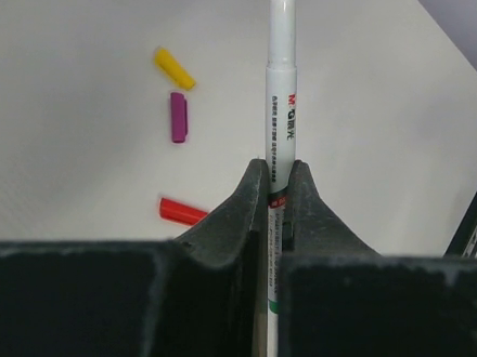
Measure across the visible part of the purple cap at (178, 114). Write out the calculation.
True span ≈ 4.2 cm
Opposite edges: (178, 92), (180, 141)
Apparent span = √((180 - 178)² + (141 - 92)²) = 49 px
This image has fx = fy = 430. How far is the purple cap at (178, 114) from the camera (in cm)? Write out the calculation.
Depth = focal length · true span / apparent span = 430 · 4.2 / 49 = 36.9 cm
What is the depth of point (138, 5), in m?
0.371
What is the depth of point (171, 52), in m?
0.371
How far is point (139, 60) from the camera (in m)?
0.355
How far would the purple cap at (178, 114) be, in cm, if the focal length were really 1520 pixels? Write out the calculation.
Depth = focal length · true span / apparent span = 1520 · 4.2 / 49 = 130.3 cm
